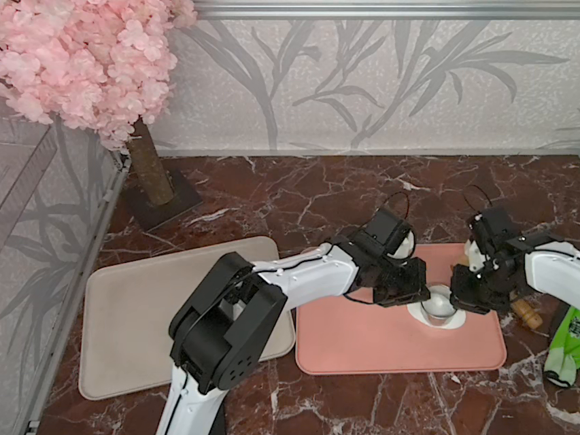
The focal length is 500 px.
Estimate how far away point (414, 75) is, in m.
1.112
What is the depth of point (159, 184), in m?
1.089
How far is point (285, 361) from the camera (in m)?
0.900
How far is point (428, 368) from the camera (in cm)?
90.1
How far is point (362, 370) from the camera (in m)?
0.891
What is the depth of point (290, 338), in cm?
91.7
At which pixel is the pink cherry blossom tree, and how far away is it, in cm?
(76, 18), 70.0 cm
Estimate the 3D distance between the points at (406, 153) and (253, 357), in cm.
78.6
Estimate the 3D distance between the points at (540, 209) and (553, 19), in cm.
40.5
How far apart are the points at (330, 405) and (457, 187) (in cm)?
57.4
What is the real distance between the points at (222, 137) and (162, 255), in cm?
34.4
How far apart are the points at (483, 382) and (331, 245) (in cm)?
40.0
